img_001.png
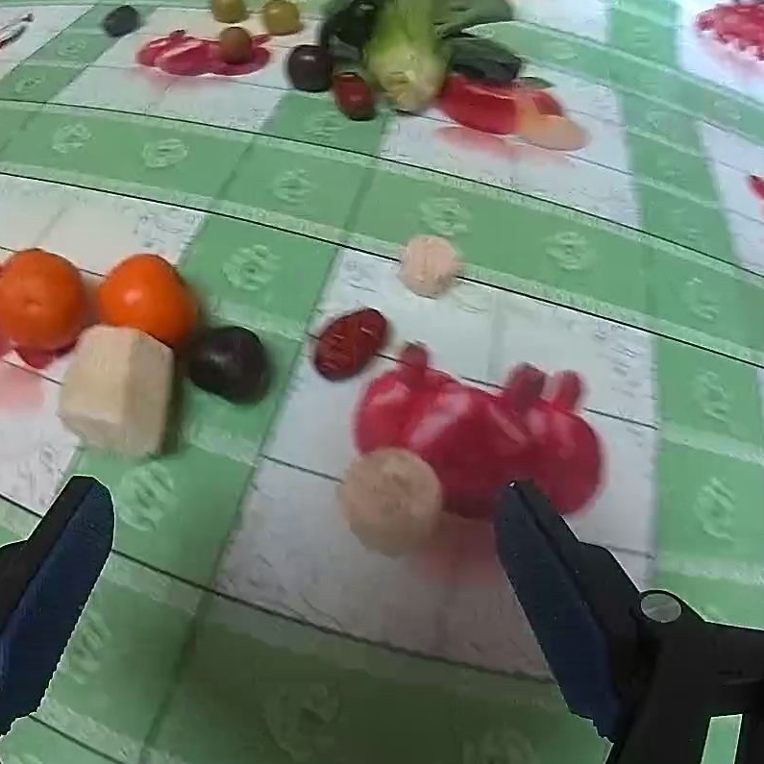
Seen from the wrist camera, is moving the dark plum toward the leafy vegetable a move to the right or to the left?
Right.
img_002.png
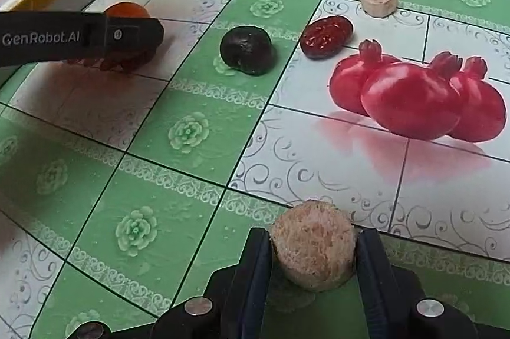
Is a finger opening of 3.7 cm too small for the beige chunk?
No.
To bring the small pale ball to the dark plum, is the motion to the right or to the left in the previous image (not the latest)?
Left.
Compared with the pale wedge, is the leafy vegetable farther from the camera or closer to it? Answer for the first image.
Farther.
